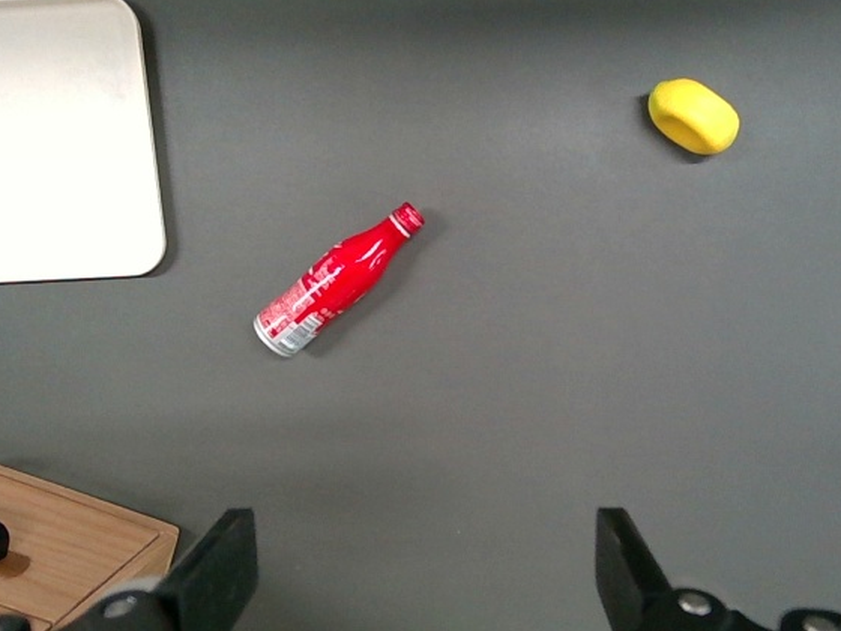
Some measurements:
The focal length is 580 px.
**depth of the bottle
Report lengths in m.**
Around 0.526m.

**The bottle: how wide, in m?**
Around 0.049m.

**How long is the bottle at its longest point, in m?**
Around 0.186m.

